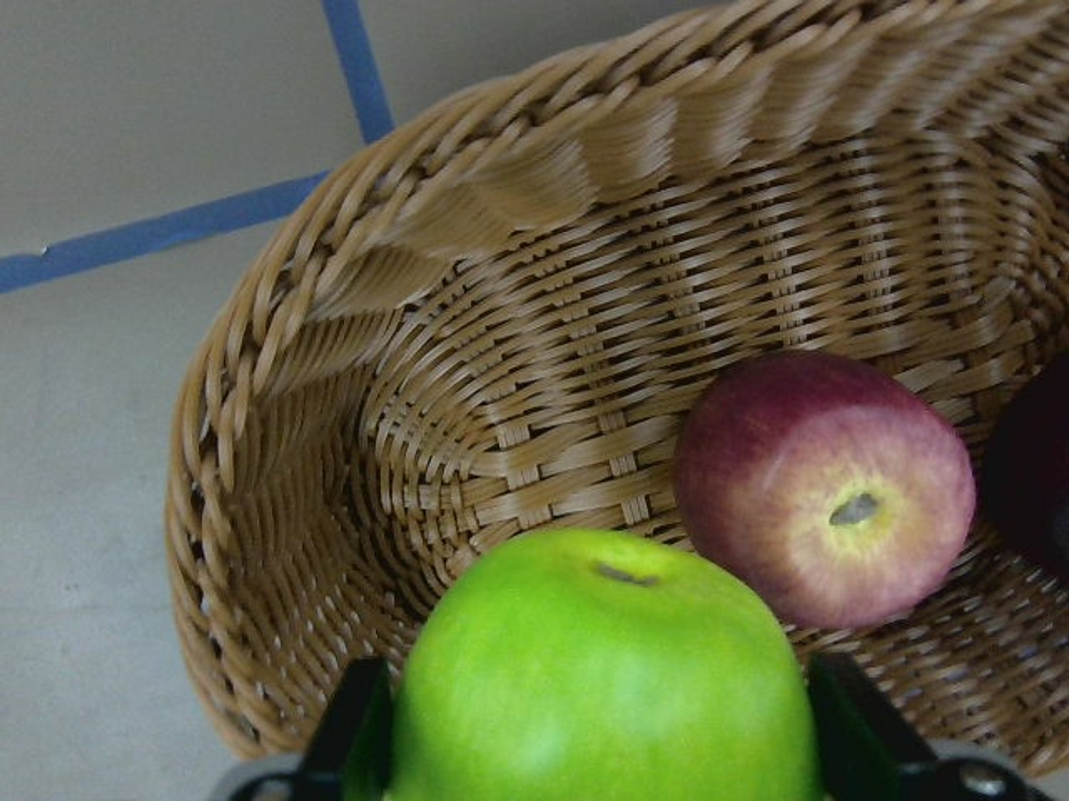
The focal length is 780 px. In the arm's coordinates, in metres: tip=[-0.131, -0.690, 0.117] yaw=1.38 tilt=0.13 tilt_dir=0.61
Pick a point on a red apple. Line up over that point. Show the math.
Red apple: at (827, 484)
Where the gripper would land: (595, 679)
Offset right in the picture ≈ 0.063 m
Offset up in the picture ≈ 0.029 m
Picture right, in the arm's axes = (cos(yaw), sin(yaw)) = (cos(1.38), sin(1.38)) = (0.190, 0.982)
Picture up, in the arm's axes = (-sin(yaw), cos(yaw)) = (-0.982, 0.190)
Move = offset right × picture right + offset up × picture up = 0.063 × (0.190, 0.982) + 0.029 × (-0.982, 0.190) = (-0.017, 0.067) m
Target = tip + move = (-0.131, -0.690) + (-0.017, 0.067) = (-0.148, -0.623) m
Length of the move = √((-0.017)² + 0.067²) = 0.069 m
Lined up before the move (within 0.02 m)? 0.069 ≥ 0.02, so no
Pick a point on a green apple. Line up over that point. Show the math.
Green apple: at (602, 685)
Where the gripper would land: (595, 679)
Offset right in the picture ≈ -0.003 m
Offset up in the picture ≈ 0.014 m
Picture right, in the arm's axes = (cos(yaw), sin(yaw)) = (cos(1.38), sin(1.38)) = (0.190, 0.982)
Picture up, in the arm's axes = (-sin(yaw), cos(yaw)) = (-0.982, 0.190)
Move = offset right × picture right + offset up × picture up = -0.003 × (0.190, 0.982) + 0.014 × (-0.982, 0.190) = (-0.014, 0.000) m
Target = tip + move = (-0.131, -0.690) + (-0.014, 0.000) = (-0.145, -0.690) m
Length of the move = √((-0.014)² + 0.000²) = 0.014 m
Lined up before the move (within 0.02 m)? 0.014 < 0.02, so yes
